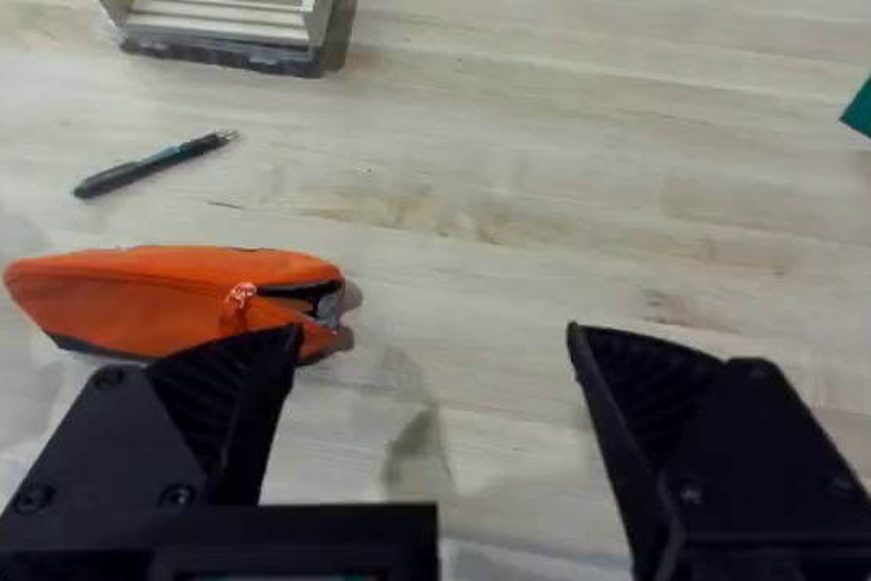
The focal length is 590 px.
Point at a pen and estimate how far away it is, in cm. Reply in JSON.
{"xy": [157, 162], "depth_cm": 50.7}
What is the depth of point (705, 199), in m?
0.493
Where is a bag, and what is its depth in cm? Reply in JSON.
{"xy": [171, 291], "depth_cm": 38.4}
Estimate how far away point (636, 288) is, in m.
0.468
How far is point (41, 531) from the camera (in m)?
0.102
